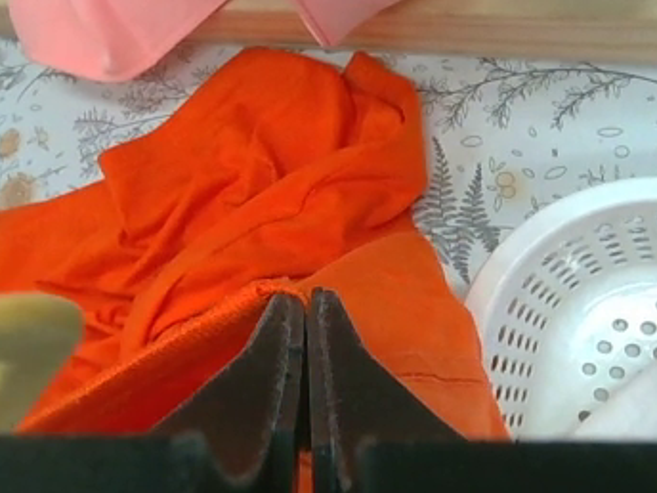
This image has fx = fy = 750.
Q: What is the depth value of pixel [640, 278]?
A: Maybe 34.0 cm.
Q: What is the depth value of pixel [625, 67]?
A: Maybe 36.4 cm.
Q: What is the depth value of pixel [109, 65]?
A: Maybe 41.1 cm.
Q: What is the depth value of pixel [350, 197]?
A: Maybe 36.9 cm.
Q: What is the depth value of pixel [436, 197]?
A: Maybe 38.9 cm.
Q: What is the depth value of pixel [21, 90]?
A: Maybe 50.7 cm.
